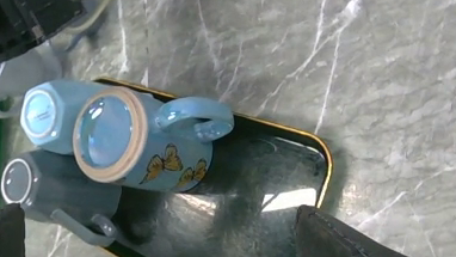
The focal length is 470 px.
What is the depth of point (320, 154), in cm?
41.0
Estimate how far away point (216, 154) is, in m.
0.471
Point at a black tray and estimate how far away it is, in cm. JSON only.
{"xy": [216, 242], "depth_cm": 45.9}
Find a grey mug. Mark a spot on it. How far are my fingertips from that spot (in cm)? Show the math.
Where the fingertips would meet: at (159, 217), depth ≈ 14.9 cm
Grey mug: at (45, 182), depth ≈ 45.6 cm
Forward = object depth − fingertip depth = 45.6 − 14.9 = 30.7 cm
Right of the fingertips ≈ -12.1 cm
Down from the fingertips ≈ 0.4 cm
Straight-line distance = √(forward² + right² + down²) = √(30.7² + (-12.1)² + 0.4²) = 33.0 cm
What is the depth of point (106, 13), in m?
0.593
